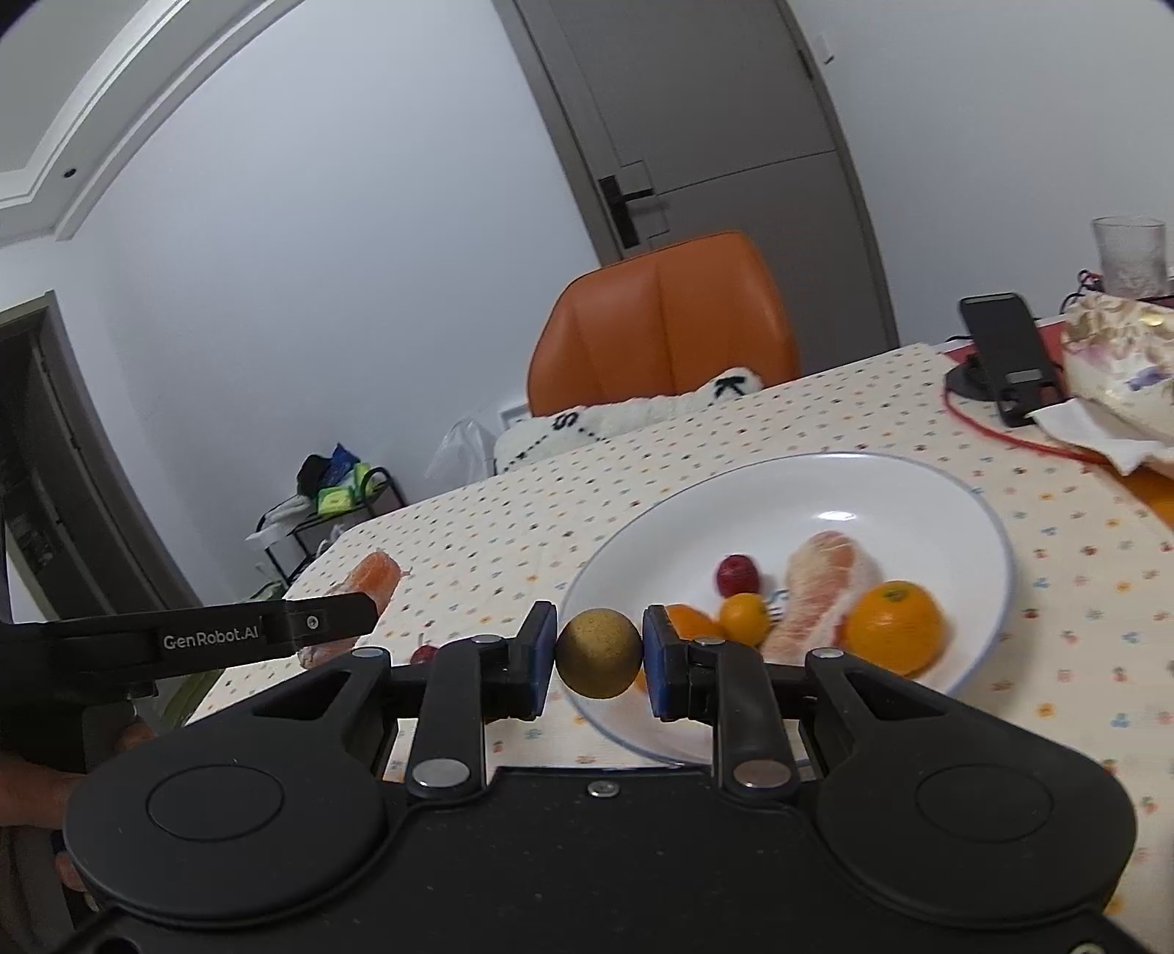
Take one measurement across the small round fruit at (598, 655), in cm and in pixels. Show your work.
Actual size ≈ 2.2 cm
Edge pixels: (598, 609), (598, 698)
Size in the image = 698 − 609 = 89 px
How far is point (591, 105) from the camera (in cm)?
139.3
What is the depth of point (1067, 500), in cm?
22.4
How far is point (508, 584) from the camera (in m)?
0.381
